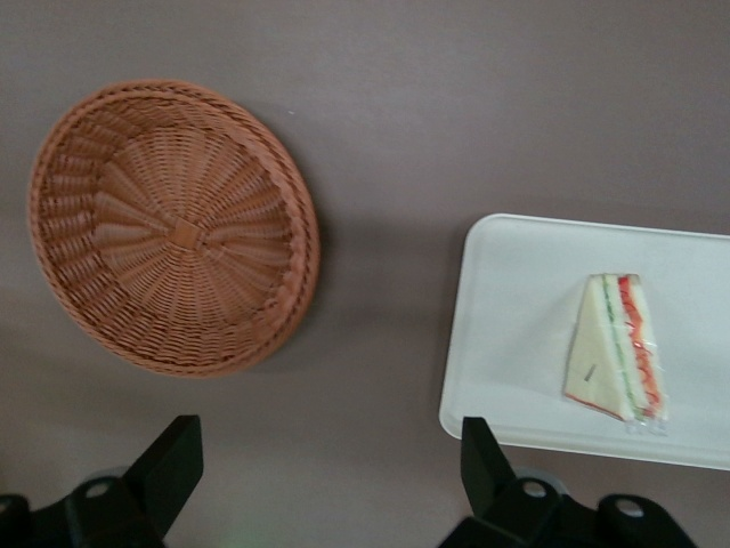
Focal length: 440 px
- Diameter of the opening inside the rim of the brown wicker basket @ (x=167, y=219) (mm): 274 mm
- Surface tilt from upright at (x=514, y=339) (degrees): 90°
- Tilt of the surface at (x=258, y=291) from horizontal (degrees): 3°
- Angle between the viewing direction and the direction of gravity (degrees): 17°
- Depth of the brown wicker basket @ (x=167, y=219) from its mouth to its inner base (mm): 47 mm
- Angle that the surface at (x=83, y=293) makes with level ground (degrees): 63°
